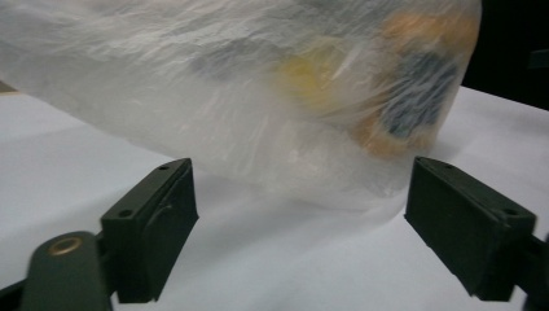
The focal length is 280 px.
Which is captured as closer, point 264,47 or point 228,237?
point 264,47

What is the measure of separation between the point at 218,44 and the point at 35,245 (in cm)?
17.0

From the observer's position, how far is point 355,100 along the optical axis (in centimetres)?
21.9

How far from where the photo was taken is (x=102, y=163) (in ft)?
0.821

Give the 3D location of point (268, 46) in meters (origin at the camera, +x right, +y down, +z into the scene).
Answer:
(-0.004, -0.064, 0.164)

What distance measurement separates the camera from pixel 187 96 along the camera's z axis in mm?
143

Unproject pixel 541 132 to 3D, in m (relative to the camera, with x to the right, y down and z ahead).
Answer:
(0.393, -0.034, 0.410)

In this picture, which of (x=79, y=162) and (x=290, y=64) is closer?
(x=290, y=64)

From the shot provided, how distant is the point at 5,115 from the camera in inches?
11.90

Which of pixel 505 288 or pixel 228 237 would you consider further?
pixel 228 237

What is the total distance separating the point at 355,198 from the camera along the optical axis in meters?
0.244

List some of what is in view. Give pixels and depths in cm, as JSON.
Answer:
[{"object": "bottles", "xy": [414, 97], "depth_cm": 25.7}, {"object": "bag", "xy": [214, 97], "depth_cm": 15.4}]

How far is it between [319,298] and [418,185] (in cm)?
10.8

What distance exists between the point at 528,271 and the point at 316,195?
0.584ft

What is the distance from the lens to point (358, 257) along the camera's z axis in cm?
19.5

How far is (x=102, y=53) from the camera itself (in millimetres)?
123

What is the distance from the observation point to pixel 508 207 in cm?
6.8

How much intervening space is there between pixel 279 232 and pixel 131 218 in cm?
15.3
